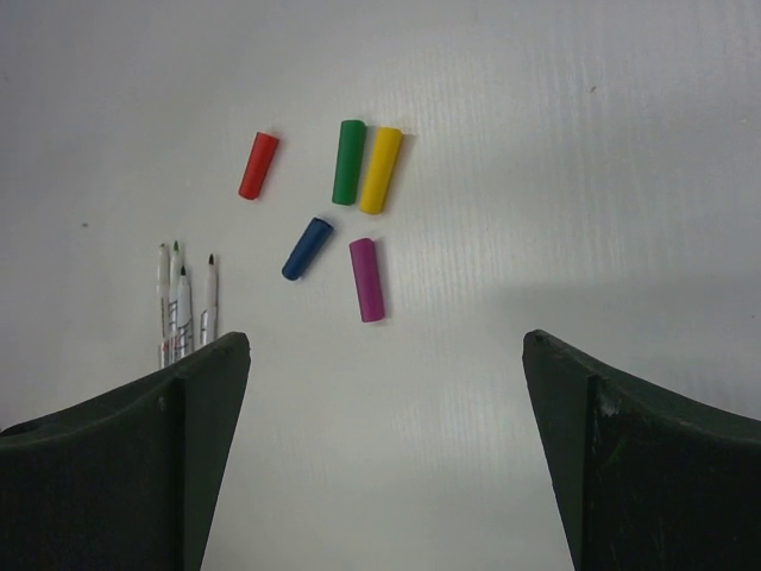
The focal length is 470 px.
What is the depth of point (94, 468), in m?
0.072
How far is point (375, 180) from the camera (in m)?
0.223
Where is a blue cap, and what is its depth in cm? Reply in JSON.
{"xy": [318, 231], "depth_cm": 24.9}
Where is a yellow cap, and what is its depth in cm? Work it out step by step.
Position in the image: (387, 137)
Edge pixels: (368, 213), (391, 127)
Span in the image = √((391 - 368)² + (213 - 127)²) = 89 px
Real span ≈ 4.1 cm
Depth = focal length · real span / span in the image = 470 · 4.1 / 89 = 21.7 cm
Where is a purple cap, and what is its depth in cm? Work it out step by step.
Position in the image: (363, 249)
Edge pixels: (361, 240), (373, 322)
Span in the image = √((373 - 361)² + (322 - 240)²) = 83 px
Real span ≈ 4.2 cm
Depth = focal length · real span / span in the image = 470 · 4.2 / 83 = 23.8 cm
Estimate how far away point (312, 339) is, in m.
0.272
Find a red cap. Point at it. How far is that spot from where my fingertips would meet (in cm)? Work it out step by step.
Where the fingertips would meet: pixel (384, 341), depth ≈ 15.0 cm
Red cap: pixel (265, 143), depth ≈ 26.5 cm
Forward = object depth - fingertip depth = 26.5 - 15.0 = 11.5 cm
Right of the fingertips ≈ -6.9 cm
Down from the fingertips ≈ -10.0 cm
Total distance = √(forward² + right² + down²) = √(11.5² + (-6.9)² + (-10.0)²) = 16.7 cm
